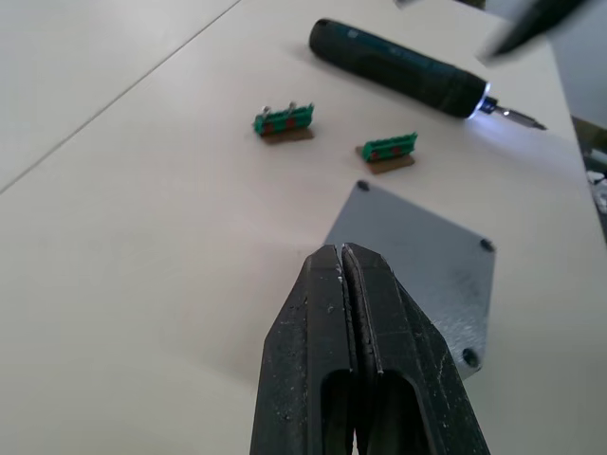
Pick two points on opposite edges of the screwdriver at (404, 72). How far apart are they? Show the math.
True size ~ 23.7 cm
Endpoints: (310, 35), (545, 127)
Size in the image = sqrt((545 - 310)**2 + (127 - 35)**2) = 252 px
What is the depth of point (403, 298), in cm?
7.0
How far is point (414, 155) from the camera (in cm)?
29.1
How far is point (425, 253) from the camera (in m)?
0.176
